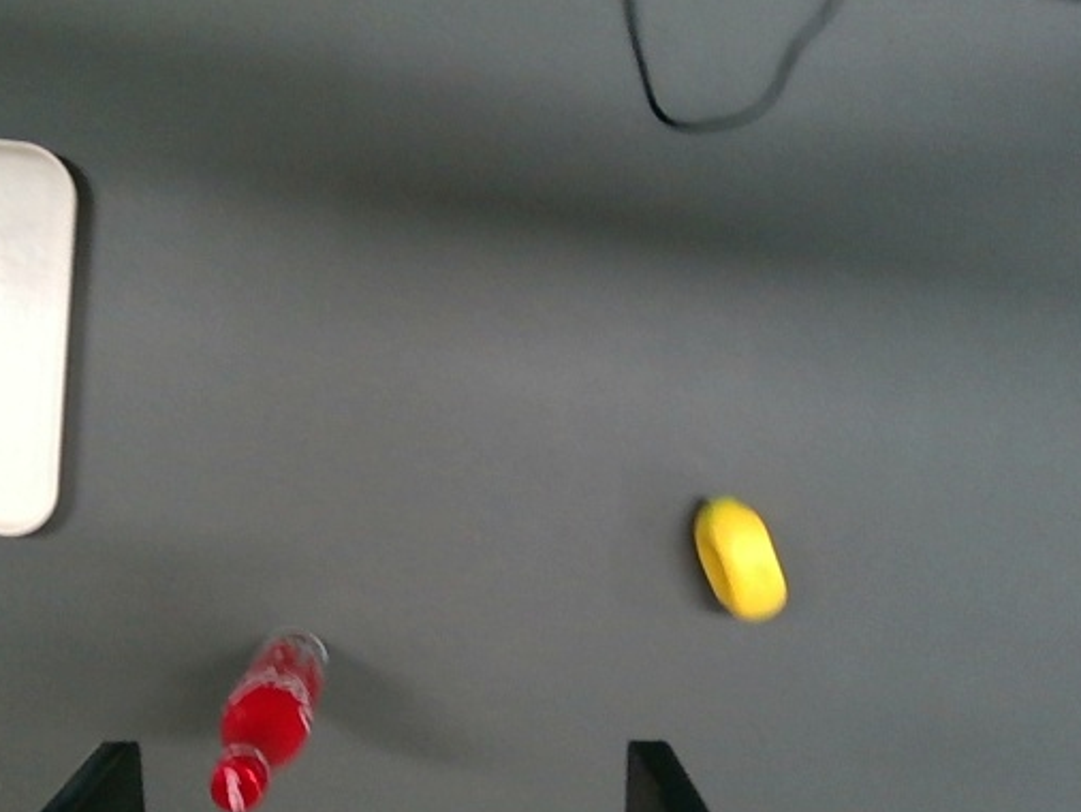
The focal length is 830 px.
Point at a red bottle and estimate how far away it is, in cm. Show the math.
Pixel: (268, 719)
Endpoints: (225, 708), (306, 735)
Size in pixels = √((306 - 225)² + (735 - 708)²) = 85 px
Actual size ≈ 5.0 cm
Distance = focal length · actual size / size in pixels = 830 · 5.0 / 85 = 48.8 cm
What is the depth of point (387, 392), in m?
0.581
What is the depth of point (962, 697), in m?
0.617
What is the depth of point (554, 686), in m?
0.610
